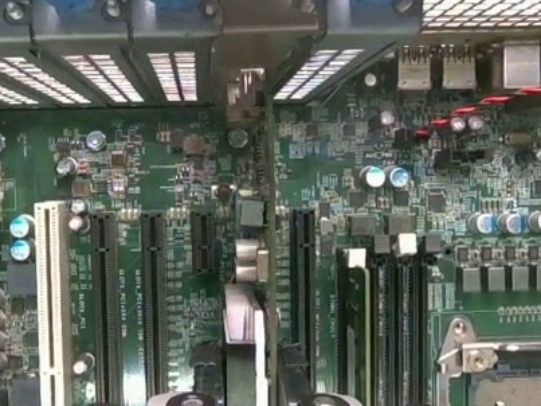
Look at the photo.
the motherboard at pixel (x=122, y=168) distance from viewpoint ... 8.4 in.
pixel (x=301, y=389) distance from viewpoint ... 4.6 in.
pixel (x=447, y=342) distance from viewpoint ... 9.2 in.
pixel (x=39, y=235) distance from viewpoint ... 7.8 in.
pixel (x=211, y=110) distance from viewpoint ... 8.5 in.
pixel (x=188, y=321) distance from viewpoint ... 8.6 in.
